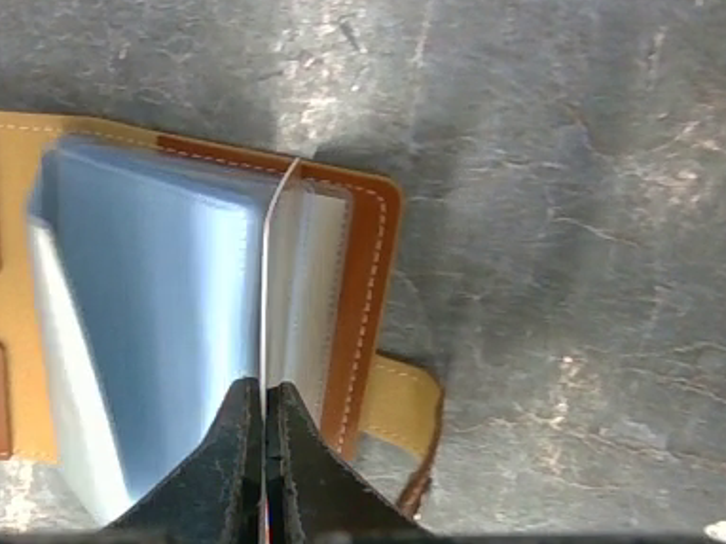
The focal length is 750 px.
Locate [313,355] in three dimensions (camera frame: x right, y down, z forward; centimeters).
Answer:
(-1.1, 1.9, 16.6)

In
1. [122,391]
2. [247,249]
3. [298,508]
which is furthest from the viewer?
[122,391]

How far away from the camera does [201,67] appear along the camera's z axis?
164mm

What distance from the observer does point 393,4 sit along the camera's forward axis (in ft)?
0.494

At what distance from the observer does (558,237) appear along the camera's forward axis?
0.158m

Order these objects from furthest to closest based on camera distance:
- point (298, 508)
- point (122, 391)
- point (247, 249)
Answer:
1. point (122, 391)
2. point (247, 249)
3. point (298, 508)

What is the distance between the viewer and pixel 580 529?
178 millimetres

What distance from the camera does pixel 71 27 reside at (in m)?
0.169

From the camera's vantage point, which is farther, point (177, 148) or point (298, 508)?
point (177, 148)

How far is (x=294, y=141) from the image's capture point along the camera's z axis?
6.48 inches

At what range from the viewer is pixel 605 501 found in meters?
0.174

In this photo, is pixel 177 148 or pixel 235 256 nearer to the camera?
pixel 235 256

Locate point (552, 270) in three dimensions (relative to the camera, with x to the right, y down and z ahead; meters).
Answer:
(0.039, 0.000, 0.160)

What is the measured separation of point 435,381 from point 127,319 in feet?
0.236

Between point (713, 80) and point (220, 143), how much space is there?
98mm

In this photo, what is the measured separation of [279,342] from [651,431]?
0.082m

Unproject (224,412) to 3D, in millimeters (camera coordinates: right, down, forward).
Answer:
(-24, 24, 124)

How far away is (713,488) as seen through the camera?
16.7 centimetres

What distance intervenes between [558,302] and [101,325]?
0.102 m

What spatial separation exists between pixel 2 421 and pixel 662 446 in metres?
0.168

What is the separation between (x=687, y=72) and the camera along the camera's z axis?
0.143m

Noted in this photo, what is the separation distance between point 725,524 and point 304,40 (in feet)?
0.454

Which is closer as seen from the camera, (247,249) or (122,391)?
(247,249)
